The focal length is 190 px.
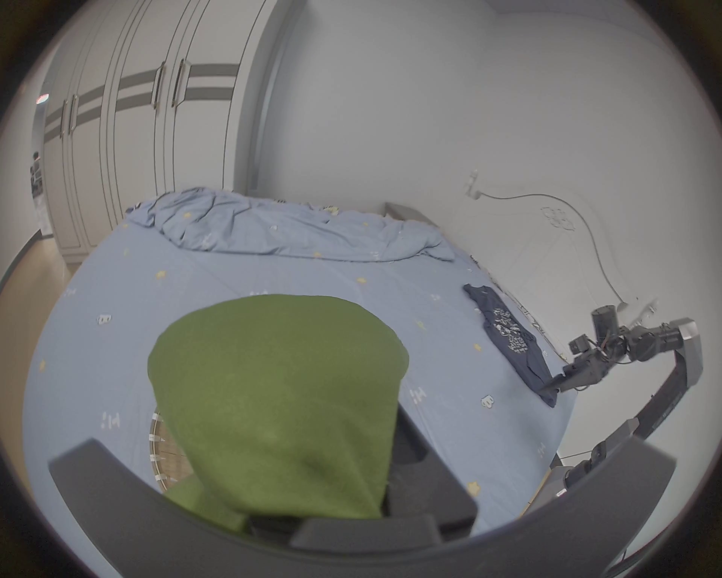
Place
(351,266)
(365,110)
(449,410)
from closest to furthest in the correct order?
(449,410), (351,266), (365,110)

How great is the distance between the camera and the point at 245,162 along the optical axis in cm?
101.9

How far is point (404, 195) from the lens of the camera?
5.816 feet

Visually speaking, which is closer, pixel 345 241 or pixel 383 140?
pixel 345 241

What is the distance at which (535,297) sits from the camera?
88.6 cm

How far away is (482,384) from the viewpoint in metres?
0.466

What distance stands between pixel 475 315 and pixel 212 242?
1002 millimetres

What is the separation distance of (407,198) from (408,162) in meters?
0.350

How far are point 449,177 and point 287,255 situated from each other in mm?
1550

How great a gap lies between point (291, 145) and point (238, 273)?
123.5cm

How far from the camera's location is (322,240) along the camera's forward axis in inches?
28.02

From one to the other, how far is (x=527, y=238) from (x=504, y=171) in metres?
0.492

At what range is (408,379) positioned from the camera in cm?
41.7

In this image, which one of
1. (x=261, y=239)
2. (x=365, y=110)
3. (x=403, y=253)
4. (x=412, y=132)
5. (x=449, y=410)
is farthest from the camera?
(x=412, y=132)

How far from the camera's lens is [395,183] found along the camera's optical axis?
1.655 m

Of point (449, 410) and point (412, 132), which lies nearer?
point (449, 410)

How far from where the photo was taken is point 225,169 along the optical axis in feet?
2.526

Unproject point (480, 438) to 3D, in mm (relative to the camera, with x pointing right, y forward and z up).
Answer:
(279, 335, -349)

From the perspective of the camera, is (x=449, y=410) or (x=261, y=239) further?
(x=261, y=239)

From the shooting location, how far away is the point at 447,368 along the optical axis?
1.562 feet

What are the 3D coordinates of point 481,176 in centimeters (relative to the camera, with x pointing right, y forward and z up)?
(88.6, 116.1, 82.3)

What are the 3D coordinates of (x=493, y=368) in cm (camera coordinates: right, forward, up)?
(42.7, 52.5, -25.9)

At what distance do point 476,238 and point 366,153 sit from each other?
1.094 m
